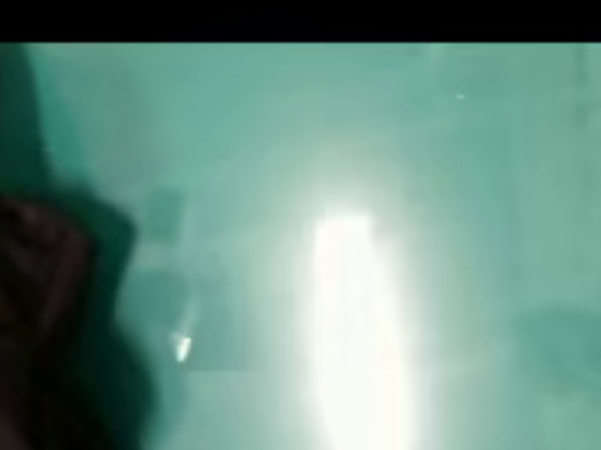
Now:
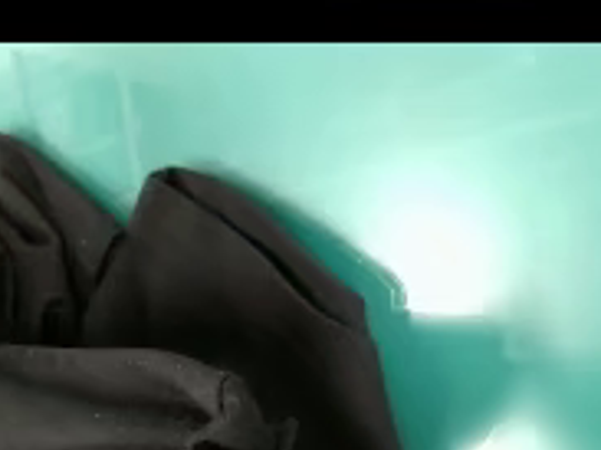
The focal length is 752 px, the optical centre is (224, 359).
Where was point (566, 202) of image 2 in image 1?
[462, 203]
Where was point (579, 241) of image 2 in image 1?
[471, 229]
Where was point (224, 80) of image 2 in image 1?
[226, 110]
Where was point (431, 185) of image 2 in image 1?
[376, 190]
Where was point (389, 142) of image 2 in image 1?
[347, 160]
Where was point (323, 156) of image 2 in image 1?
[300, 167]
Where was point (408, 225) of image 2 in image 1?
[360, 217]
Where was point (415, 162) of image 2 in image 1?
[365, 174]
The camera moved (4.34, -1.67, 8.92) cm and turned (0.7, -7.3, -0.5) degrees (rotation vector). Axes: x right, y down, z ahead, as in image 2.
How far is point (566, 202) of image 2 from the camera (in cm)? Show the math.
Same point in image 1: (462, 203)
Lens distortion: small
With the camera's turn undone = (462, 203) rotated by (-0.7, 7.3, 0.5) degrees = (573, 208)
Parallax in x = 573 − 566 = 7 px, too small to triangulate
Depth by eye ≈ 18.5 cm
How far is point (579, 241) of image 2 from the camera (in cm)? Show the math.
Same point in image 1: (471, 229)
Lens distortion: small
With the camera's turn undone = (471, 229) rotated by (-0.7, 7.3, 0.5) degrees = (583, 235)
Parallax in y = 235 − 241 = -6 px, too small to triangulate
Depth by eye ≈ 18.5 cm
